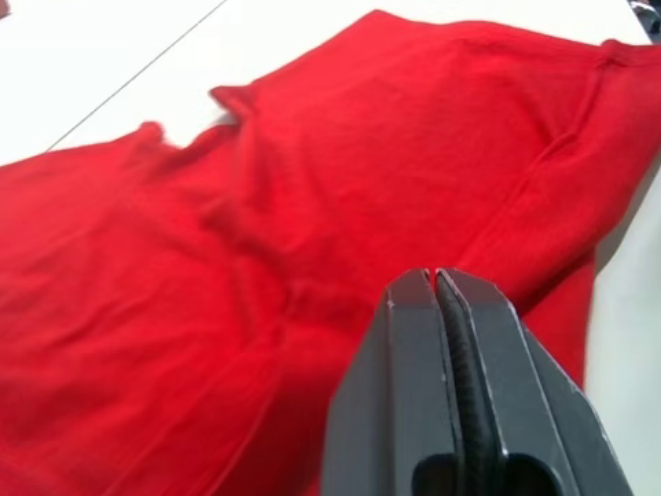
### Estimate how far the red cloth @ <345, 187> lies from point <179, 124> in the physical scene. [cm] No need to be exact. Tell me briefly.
roughly 15 cm

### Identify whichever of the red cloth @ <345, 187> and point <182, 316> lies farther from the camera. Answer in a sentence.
The red cloth @ <345, 187> is more distant.

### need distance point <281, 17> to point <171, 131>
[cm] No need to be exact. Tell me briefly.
Looks like 21 cm.

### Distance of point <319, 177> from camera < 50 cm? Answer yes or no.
Yes

